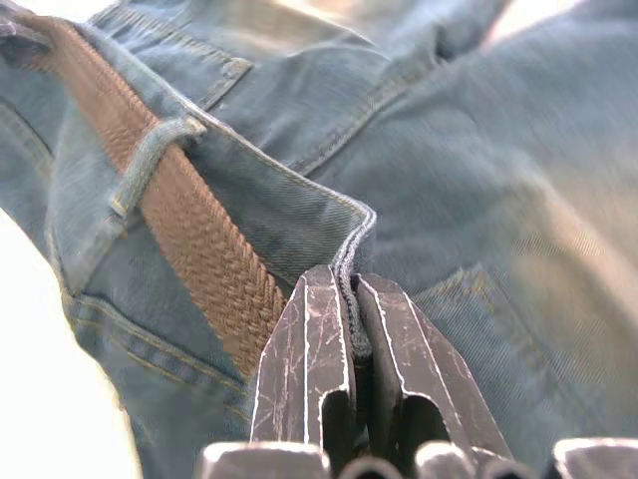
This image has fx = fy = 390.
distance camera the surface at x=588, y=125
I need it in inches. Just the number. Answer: 6.0
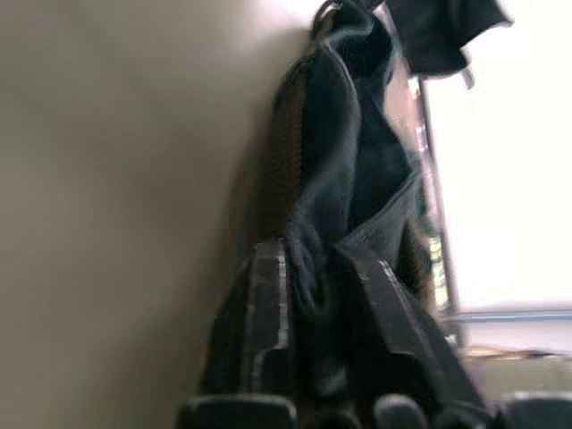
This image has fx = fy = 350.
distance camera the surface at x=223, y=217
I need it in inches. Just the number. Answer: 5.7
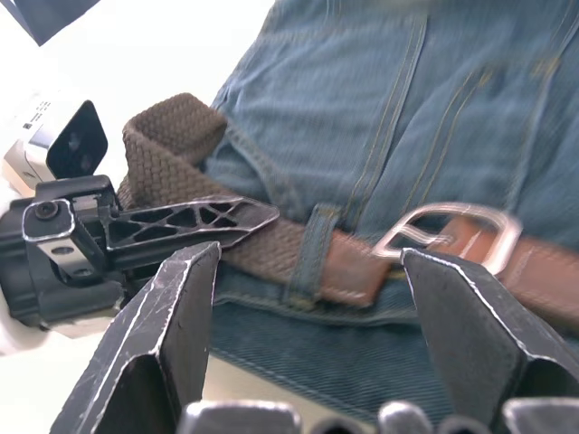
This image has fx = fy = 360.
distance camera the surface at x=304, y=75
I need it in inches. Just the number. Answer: 10.4
